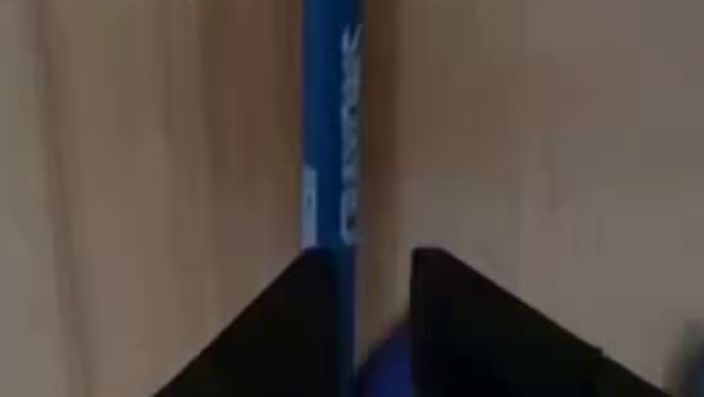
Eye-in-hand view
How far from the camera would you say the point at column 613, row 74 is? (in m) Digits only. 0.121
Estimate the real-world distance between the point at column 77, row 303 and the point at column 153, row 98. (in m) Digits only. 0.036
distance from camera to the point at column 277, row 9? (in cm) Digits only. 11.4
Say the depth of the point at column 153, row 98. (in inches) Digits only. 4.7
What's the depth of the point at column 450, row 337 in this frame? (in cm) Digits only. 8.6
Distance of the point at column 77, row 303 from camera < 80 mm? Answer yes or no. No.
